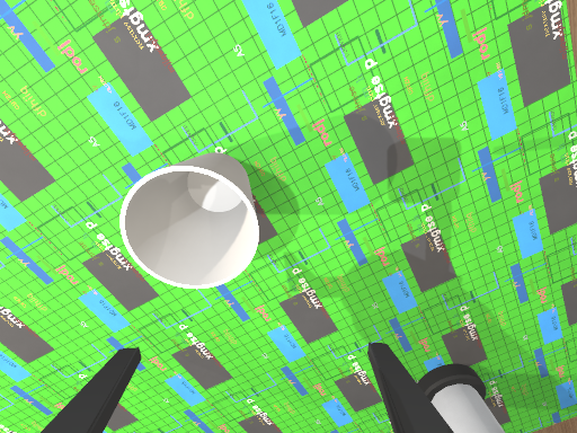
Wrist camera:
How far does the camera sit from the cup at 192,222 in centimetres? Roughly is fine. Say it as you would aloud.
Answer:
twenty-seven centimetres
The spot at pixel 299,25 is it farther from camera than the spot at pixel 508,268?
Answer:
no
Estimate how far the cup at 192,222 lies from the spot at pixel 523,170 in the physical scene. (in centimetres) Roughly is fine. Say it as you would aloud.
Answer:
thirty-three centimetres
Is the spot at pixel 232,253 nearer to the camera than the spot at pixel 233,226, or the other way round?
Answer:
the spot at pixel 232,253
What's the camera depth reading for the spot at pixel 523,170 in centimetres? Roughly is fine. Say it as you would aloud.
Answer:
thirty-one centimetres
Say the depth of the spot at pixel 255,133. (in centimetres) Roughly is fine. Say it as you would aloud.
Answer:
twenty-eight centimetres
